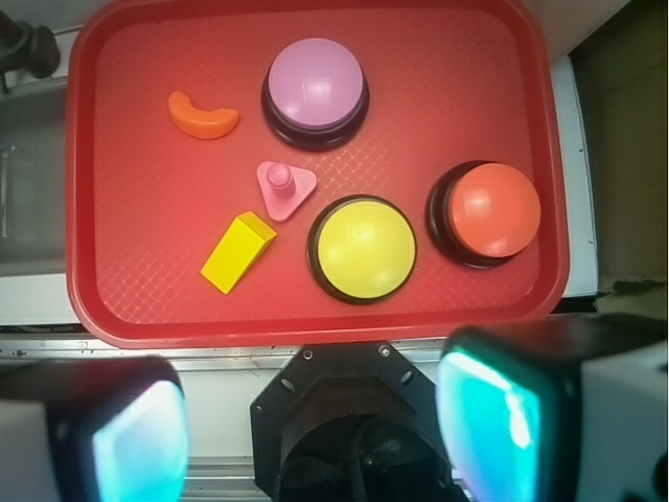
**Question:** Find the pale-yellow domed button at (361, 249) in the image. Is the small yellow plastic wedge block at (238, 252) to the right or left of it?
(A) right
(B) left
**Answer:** B

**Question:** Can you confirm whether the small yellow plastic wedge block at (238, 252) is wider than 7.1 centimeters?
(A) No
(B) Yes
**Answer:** A

